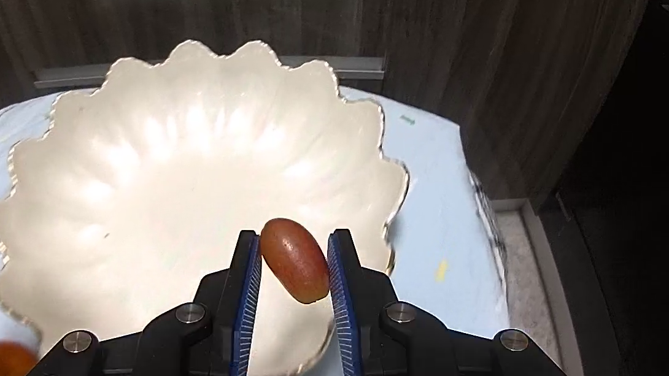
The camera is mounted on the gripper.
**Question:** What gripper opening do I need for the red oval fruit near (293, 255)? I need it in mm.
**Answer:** 16 mm.

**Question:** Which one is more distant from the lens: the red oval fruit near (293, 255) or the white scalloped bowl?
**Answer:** The white scalloped bowl.

